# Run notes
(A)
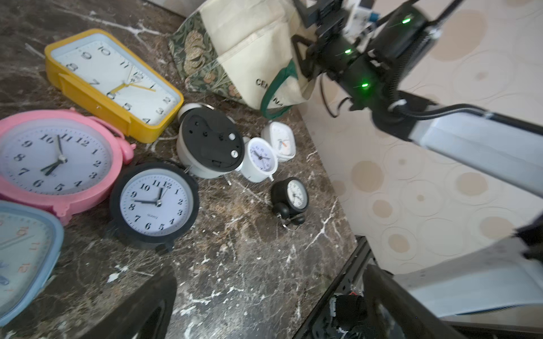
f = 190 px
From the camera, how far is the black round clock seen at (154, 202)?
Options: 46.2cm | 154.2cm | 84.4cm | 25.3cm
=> 25.3cm
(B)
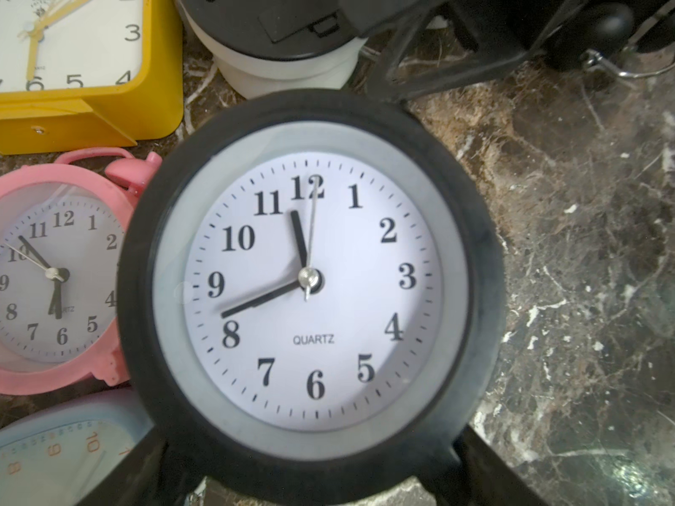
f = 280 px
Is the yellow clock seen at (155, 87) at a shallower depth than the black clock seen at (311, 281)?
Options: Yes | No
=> No
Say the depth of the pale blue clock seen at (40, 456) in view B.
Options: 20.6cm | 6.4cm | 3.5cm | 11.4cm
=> 11.4cm
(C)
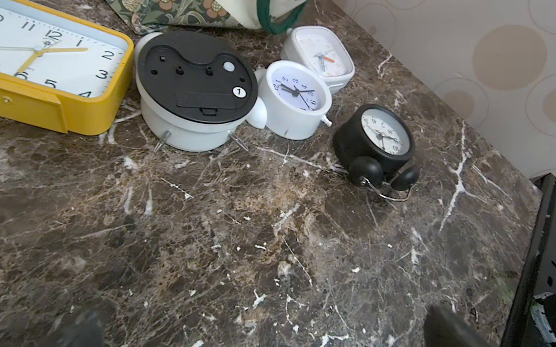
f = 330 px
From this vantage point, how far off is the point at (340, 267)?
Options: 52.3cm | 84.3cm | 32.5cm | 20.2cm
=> 32.5cm
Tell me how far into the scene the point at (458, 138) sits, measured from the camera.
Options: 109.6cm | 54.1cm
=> 54.1cm
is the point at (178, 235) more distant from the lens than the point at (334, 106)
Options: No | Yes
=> No
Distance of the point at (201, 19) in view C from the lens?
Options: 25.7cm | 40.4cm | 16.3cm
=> 40.4cm
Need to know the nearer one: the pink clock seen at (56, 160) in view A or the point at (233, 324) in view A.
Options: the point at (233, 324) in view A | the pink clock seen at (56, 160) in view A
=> the pink clock seen at (56, 160) in view A
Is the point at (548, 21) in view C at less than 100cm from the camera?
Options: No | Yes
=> Yes
